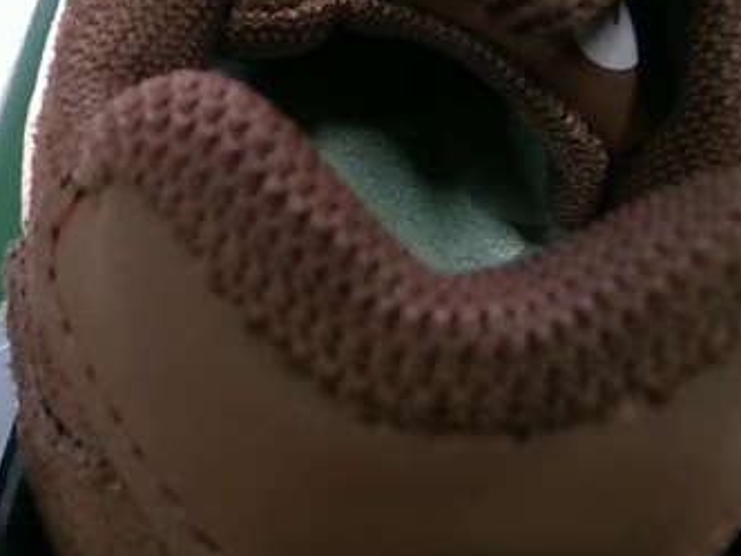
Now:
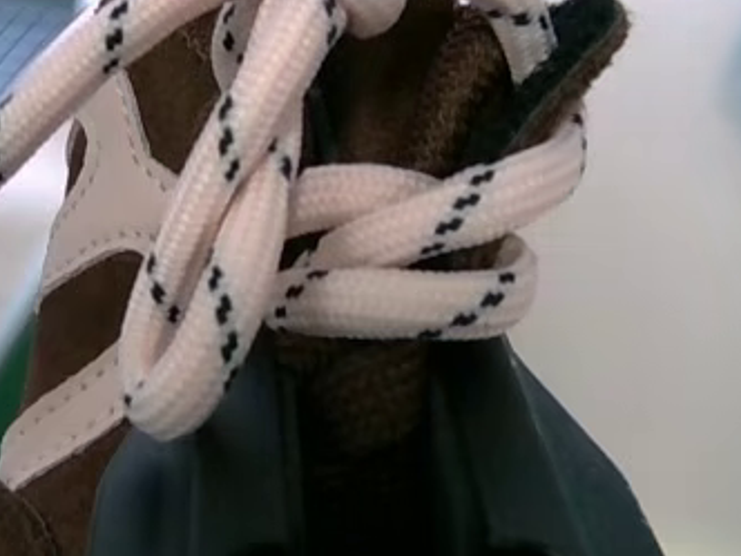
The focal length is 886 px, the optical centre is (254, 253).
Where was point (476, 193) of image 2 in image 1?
moved
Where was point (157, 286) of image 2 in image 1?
moved
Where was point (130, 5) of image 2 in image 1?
moved
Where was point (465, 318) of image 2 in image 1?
moved
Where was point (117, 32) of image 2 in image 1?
moved
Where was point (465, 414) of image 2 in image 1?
on the gripper
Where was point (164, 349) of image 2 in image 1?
moved
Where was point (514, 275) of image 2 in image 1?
moved
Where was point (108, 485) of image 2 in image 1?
on the gripper
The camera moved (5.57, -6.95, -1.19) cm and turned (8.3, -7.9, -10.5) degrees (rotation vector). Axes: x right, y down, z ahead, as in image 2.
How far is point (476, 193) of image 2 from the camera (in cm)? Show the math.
In image 1: it moved, so can't triangulate
Depth by eye: about 6.5 cm
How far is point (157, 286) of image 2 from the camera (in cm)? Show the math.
In image 1: it moved, so can't triangulate
Depth by eye: about 6.5 cm
